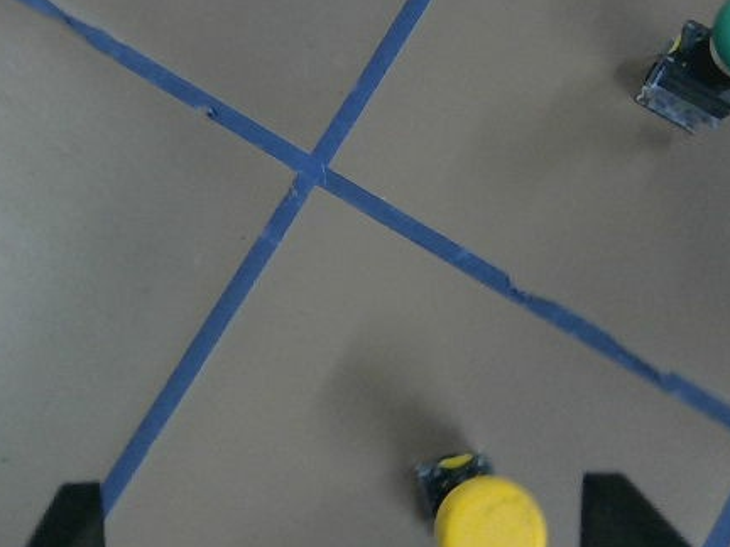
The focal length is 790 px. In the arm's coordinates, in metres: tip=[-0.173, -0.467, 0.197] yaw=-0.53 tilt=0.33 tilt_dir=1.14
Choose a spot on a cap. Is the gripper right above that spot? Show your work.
Cap: pixel (490, 524)
Going straight down, the gripper lands at: (324, 435)
Offset right in the picture ≈ 0.056 m
Offset up in the picture ≈ -0.027 m
Picture right, in the arm's axes = (cos(yaw), sin(yaw)) = (cos(-0.53), sin(-0.53)) = (0.863, -0.506)
Picture up, in the arm's axes = (-sin(yaw), cos(yaw)) = (0.506, 0.863)
Move = offset right * picture right + offset up * picture up = 0.056 * (0.863, -0.506) + (-0.027) * (0.506, 0.863) = (0.035, -0.052) m
Target = tip + move = (-0.173, -0.467) + (0.035, -0.052) = (-0.138, -0.519) m
Length of the move = sqrt(0.035^2 + (-0.052)^2) = 0.063 m
Lined up (within 0.02 m)? 0.063 >= 0.02, so no
